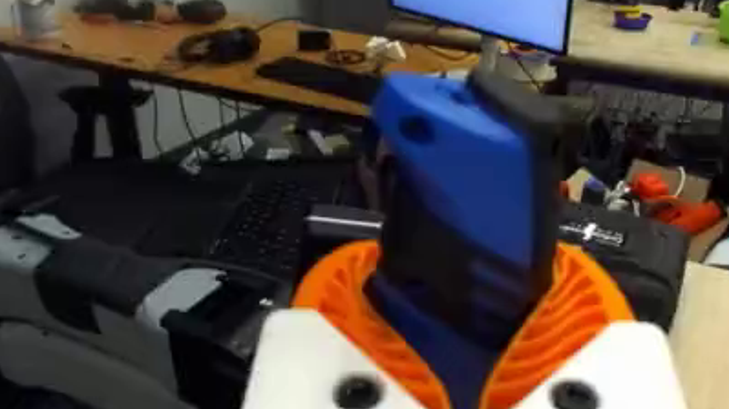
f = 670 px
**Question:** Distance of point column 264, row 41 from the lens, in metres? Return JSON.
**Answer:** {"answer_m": 1.94}

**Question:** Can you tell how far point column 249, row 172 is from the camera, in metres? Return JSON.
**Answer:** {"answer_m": 1.03}

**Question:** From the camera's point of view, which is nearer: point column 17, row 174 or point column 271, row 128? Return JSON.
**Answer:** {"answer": "point column 17, row 174"}

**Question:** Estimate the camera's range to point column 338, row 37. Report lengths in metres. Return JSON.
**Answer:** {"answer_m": 1.99}

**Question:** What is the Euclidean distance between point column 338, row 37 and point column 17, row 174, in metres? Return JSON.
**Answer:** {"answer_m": 0.92}

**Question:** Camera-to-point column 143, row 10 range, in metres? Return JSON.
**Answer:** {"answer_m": 2.14}

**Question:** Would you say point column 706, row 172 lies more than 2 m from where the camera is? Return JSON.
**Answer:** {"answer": true}

